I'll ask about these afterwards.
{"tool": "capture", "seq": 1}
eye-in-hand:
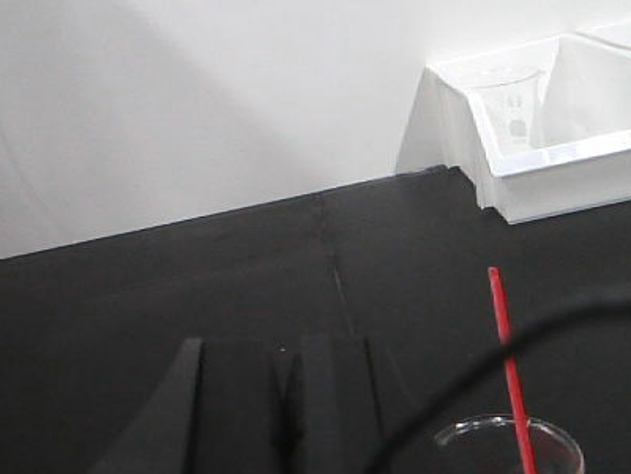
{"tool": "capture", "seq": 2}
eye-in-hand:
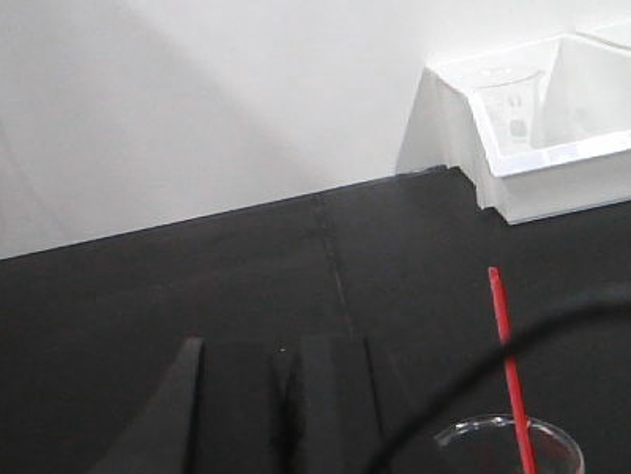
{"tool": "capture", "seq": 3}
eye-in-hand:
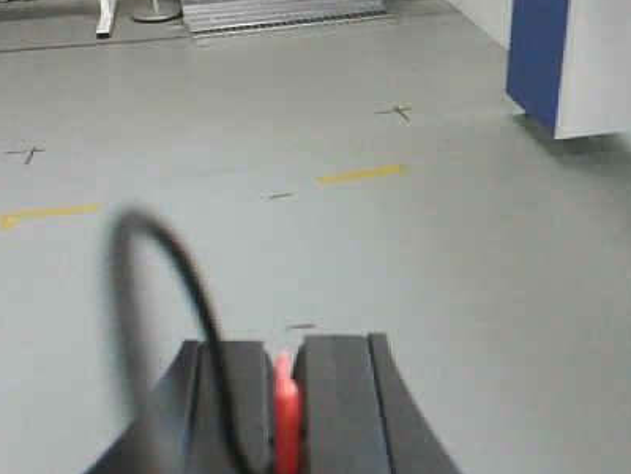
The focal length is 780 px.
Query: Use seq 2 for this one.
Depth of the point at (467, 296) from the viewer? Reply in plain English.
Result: 22.5 in.
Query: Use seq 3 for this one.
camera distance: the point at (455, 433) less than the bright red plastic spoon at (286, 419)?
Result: Nope.
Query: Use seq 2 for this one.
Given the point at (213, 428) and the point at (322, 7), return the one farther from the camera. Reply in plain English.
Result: It would be the point at (322, 7).
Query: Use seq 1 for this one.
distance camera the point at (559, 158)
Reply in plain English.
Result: It's roughly 24.9 in from the lens.
